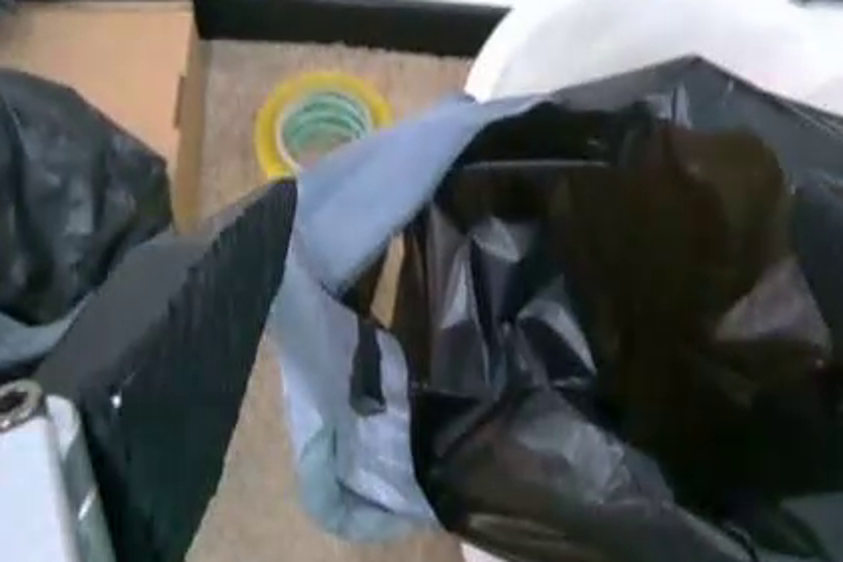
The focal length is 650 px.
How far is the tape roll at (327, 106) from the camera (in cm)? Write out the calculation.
Physical size ≈ 11.3 cm
Opposite edges: (256, 146), (368, 85)
Size in the image = sqrt((368 - 256)^2 + (146 - 85)^2) = 128 px
Distance = focal length * physical size / size in the image = 650 * 11.3 / 128 = 57.4 cm
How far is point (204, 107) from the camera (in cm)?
63.1
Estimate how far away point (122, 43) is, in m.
0.569
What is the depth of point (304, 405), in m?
0.237
